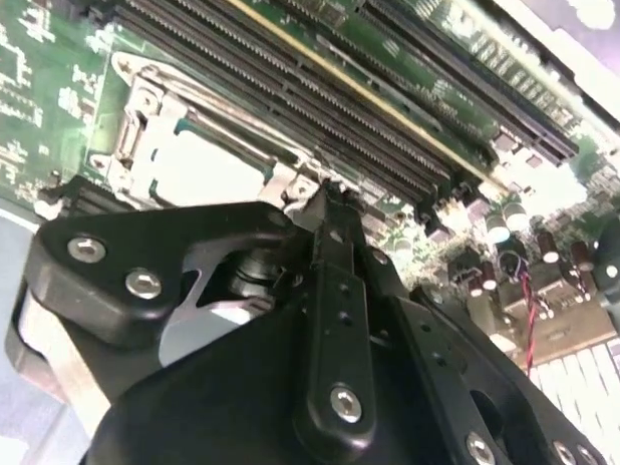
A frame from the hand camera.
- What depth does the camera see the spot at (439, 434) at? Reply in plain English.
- Looking through the camera, the spot at (439, 434) is about 6.6 centimeters away.
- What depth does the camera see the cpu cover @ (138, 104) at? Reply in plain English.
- Looking through the camera, the cpu cover @ (138, 104) is about 15.0 centimeters away.
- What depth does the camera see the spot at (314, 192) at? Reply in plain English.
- Looking through the camera, the spot at (314, 192) is about 16.5 centimeters away.
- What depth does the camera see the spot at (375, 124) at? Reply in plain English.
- Looking through the camera, the spot at (375, 124) is about 14.5 centimeters away.
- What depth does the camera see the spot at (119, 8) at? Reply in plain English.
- Looking through the camera, the spot at (119, 8) is about 12.7 centimeters away.
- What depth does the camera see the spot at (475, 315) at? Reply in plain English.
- Looking through the camera, the spot at (475, 315) is about 19.9 centimeters away.
